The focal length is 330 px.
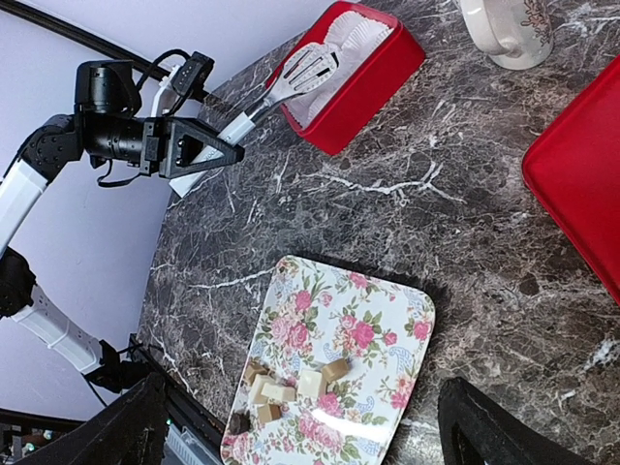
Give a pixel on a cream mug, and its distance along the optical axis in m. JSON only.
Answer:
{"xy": [509, 29], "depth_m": 0.201}

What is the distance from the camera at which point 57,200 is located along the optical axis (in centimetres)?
66.8

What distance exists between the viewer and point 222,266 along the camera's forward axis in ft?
1.717

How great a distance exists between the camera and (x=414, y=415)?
239 mm

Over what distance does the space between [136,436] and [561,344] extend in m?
0.252

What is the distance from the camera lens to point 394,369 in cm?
26.4

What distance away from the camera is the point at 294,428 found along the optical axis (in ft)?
1.036

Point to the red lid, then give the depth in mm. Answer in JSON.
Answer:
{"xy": [581, 184], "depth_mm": 188}

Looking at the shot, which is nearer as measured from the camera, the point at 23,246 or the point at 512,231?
the point at 512,231

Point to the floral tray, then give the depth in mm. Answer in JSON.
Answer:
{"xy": [378, 320], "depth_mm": 293}

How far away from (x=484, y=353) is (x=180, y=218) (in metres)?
0.672

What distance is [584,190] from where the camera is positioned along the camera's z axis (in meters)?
0.186

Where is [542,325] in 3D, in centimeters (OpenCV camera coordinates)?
(17.4, 6.7, 19.0)

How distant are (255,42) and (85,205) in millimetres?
577

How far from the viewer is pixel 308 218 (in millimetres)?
407

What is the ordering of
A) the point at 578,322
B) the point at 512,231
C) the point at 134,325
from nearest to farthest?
the point at 578,322
the point at 512,231
the point at 134,325

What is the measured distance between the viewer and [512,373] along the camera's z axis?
7.65 inches

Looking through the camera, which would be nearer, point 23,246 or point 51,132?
point 51,132

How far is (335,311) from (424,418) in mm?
141

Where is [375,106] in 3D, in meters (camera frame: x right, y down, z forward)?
(0.087, -0.149, 0.365)
